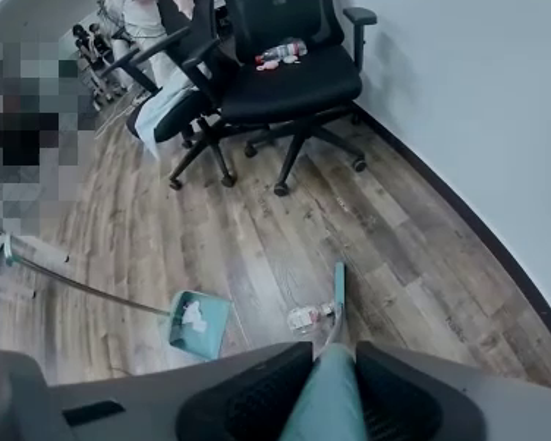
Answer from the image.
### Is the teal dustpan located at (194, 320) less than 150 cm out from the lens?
yes

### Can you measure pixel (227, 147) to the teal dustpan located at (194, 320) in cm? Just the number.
101

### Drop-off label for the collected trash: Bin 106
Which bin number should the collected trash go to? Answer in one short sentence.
The collected trash should go to bin 106.

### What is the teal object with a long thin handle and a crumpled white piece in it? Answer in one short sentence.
It is a dustpan.

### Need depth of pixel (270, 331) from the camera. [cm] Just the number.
76

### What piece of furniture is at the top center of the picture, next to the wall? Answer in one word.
Chair

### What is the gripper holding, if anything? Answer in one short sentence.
The gripper is holding a teal handle.

